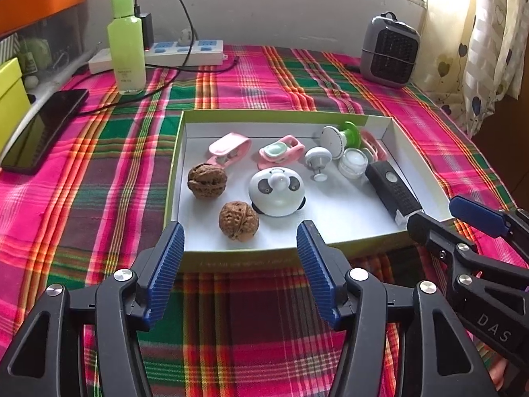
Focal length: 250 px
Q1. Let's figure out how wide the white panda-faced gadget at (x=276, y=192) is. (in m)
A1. 0.046 metres

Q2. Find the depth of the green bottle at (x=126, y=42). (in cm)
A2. 27.6 centimetres

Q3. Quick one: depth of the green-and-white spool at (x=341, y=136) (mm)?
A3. 224 millimetres

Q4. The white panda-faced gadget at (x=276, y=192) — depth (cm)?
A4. 18.9 centimetres

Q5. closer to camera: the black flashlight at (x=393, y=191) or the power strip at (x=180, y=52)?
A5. the black flashlight

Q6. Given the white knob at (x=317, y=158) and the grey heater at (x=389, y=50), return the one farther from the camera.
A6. the grey heater

